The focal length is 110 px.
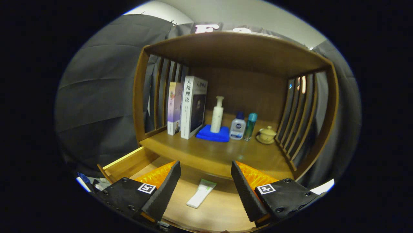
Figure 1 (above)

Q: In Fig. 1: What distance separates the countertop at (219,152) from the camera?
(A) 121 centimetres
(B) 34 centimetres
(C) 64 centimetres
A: B
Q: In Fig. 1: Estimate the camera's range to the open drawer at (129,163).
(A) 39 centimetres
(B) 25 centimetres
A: B
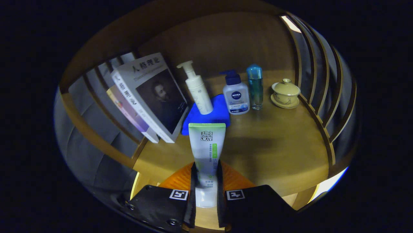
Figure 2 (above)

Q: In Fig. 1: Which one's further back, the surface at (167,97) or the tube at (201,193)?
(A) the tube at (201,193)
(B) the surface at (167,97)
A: B
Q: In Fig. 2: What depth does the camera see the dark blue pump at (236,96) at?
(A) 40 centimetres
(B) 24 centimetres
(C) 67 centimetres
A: B
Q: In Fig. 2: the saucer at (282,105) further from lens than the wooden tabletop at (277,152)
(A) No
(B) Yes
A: B
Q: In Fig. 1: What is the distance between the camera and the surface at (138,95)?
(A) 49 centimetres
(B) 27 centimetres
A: B
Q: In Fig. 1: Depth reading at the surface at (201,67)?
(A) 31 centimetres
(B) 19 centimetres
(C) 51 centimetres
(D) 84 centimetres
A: C
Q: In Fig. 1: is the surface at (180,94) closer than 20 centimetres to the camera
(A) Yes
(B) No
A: B
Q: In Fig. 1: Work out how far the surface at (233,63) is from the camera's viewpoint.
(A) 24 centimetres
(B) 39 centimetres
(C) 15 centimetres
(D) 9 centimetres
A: B
